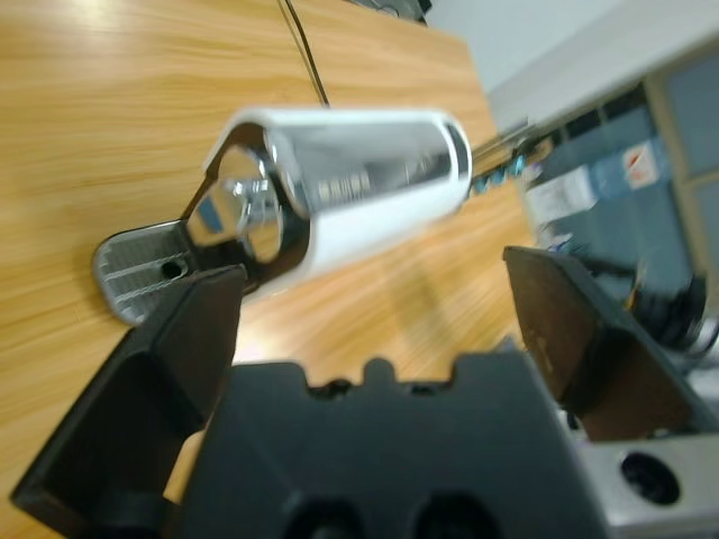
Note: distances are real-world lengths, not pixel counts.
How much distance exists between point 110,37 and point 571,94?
2.235 meters

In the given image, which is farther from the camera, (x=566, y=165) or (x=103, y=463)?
(x=566, y=165)

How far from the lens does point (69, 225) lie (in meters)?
0.274

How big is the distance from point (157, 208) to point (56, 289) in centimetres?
10.9

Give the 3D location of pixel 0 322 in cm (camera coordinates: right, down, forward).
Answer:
(-26.9, 2.3, 23.6)

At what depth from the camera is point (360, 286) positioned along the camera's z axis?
1.565 feet

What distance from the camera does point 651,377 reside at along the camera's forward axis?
6.4 centimetres

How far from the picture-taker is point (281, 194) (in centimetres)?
18.1

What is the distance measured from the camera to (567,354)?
0.081 meters

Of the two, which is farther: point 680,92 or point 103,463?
point 680,92

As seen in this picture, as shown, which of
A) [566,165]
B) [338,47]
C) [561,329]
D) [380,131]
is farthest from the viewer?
[566,165]

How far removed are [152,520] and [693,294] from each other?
545mm

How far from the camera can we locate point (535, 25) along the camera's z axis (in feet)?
5.729

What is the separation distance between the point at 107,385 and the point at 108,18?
0.444 m

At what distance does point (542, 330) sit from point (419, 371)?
0.452 m

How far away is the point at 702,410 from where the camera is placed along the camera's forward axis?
55 mm

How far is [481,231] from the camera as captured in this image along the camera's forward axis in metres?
0.752

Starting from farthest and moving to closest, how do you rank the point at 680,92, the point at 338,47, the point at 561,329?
the point at 680,92, the point at 338,47, the point at 561,329

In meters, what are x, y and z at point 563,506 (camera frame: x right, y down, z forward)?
(0.023, 0.025, 0.039)

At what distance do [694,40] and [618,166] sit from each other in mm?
649

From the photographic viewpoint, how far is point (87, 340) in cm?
26.9

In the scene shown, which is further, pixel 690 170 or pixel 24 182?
pixel 690 170

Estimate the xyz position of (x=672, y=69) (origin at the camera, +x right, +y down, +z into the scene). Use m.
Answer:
(1.588, -1.156, 1.661)
